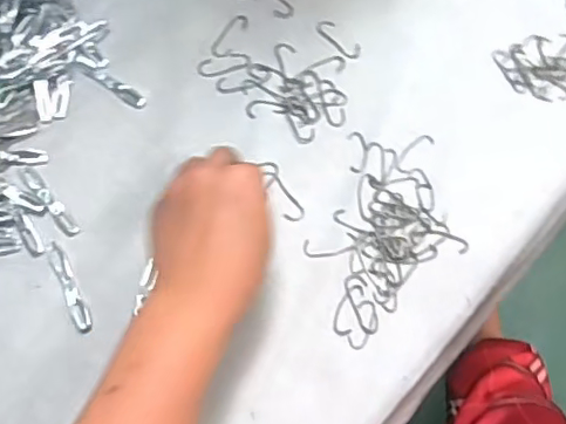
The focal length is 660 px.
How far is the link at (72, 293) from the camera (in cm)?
44.8
